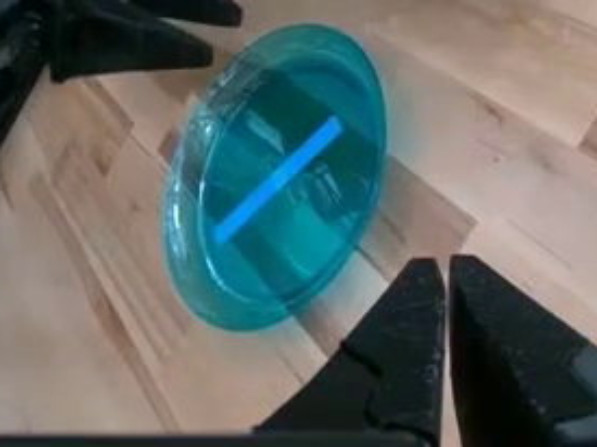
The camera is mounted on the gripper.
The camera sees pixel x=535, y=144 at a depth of 27 cm.
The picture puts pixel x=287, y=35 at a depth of 38 cm.
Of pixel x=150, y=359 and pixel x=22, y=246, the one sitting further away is pixel x=22, y=246.
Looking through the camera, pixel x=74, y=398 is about 45 cm away.
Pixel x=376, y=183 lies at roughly 32 cm from the camera.
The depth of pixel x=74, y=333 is 47 cm.
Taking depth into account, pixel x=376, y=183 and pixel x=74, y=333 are 25 cm apart.
